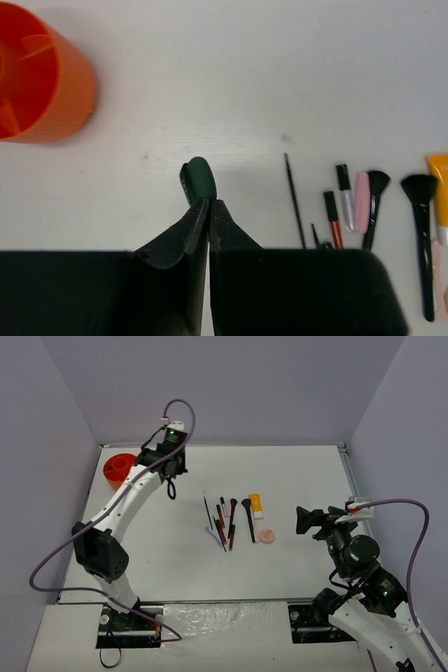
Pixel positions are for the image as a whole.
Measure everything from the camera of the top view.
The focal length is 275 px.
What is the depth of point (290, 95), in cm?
35.7
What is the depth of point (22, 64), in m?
0.306
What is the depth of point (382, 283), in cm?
3.3
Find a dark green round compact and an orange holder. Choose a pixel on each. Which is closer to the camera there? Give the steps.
Dark green round compact: at (198, 179), depth ≈ 15.9 cm
Orange holder: at (38, 77), depth ≈ 32.7 cm
Comparison: 15.9 < 32.7
Answer: dark green round compact
